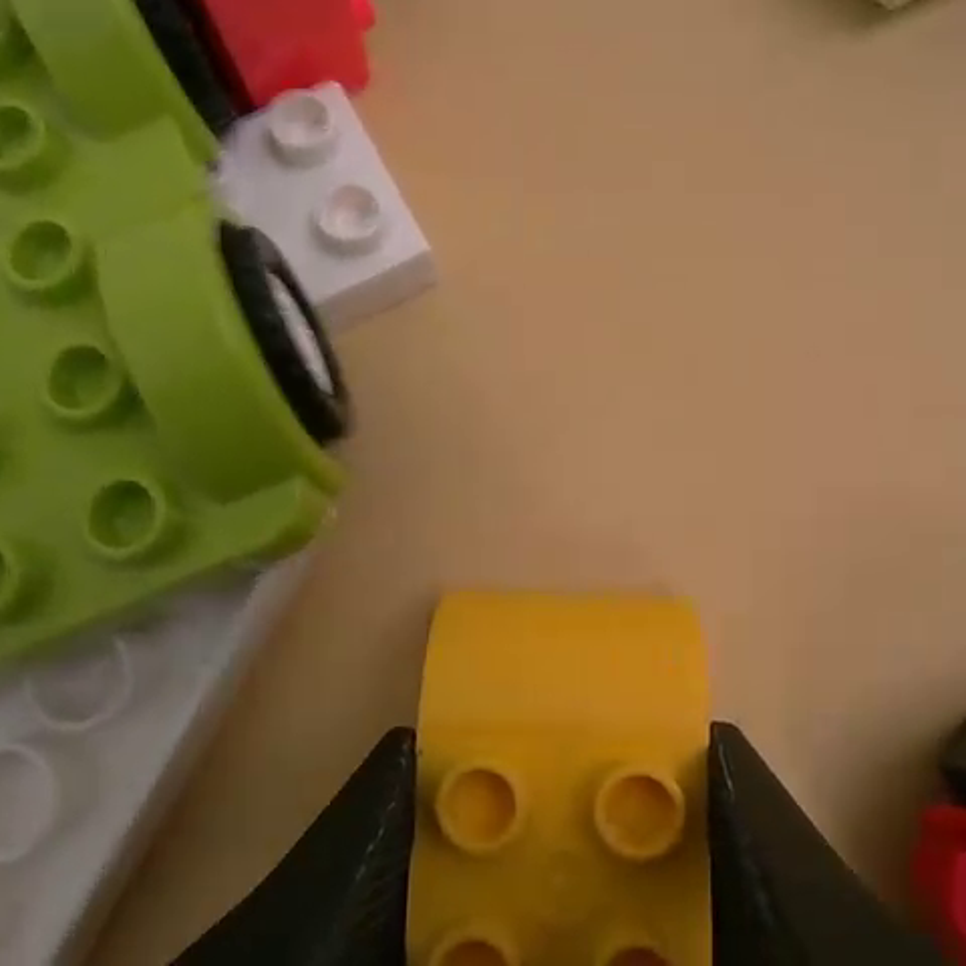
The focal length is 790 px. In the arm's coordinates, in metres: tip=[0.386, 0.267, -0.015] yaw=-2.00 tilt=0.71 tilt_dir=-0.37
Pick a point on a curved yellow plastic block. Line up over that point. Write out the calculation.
Curved yellow plastic block: at (560, 733)
Spot straight below the gripper: (544, 775)
Offset right in the image ≈ 0.002 m
Offset up in the image ≈ 0.005 m
Image right, in the arm's axes = (cos(yaw), sin(yaw)) = (cos(-2.00), sin(-2.00)) = (-0.416, -0.909)
Image up, in the arm's axes = (-sin(yaw), cos(yaw)) = (0.909, -0.416)
Move = offset right · image right + offset up · image up = 0.002 · (-0.416, -0.909) + 0.005 · (0.909, -0.416) = (0.004, -0.004) m
New position = tip + move = (0.386, 0.267) + (0.004, -0.004) = (0.390, 0.263) m
Length of the move = √(0.004² + (-0.004)²) = 0.006 m
Lined up already (within 0.02 m)? 0.006 < 0.02, so yes
